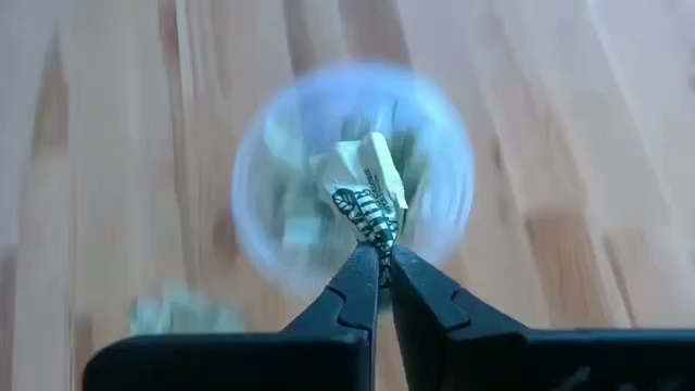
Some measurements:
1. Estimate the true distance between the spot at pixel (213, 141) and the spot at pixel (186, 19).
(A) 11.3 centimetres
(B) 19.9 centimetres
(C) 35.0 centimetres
A
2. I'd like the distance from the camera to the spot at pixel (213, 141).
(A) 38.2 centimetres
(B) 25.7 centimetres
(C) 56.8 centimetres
B
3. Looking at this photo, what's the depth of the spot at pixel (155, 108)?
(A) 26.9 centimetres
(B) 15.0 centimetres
A
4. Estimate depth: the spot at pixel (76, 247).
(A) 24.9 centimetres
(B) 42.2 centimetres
A
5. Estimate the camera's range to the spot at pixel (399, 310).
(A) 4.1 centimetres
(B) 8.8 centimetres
B
